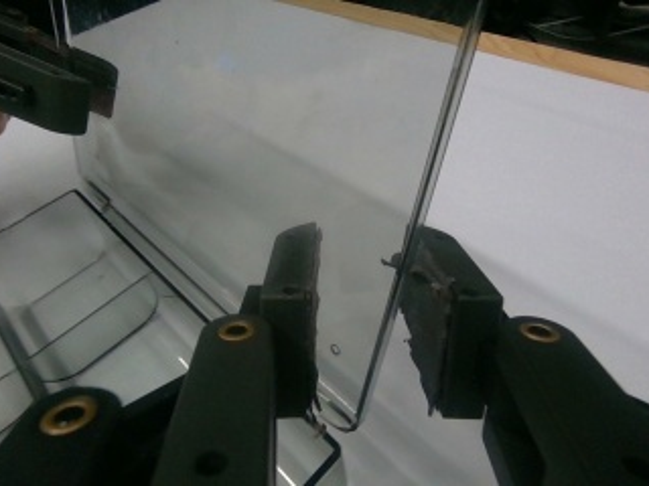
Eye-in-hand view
### What's the distance to the surface at <526, 183> from the camera position in cm? Number only.
24.6

### Please report the distance between the lens and the surface at <619, 274>. I need it in cm. Number only.
19.9

### How far is the surface at <550, 246> from where the picture was taken in cm? Number only.
21.4

### Find the distance between the surface at <526, 183> and the surface at <187, 316>. I need it in cm. Number only.
19.3

### Tell me how far it is between the surface at <7, 29> and the surface at <619, 274>. I need it in cm. Number only.
29.6

### Please tell me the depth of the surface at <7, 29> as seen from the camera. I need it in cm. Number only.
19.4

### Depth reading at the surface at <187, 316> in cm? Number only.
20.4

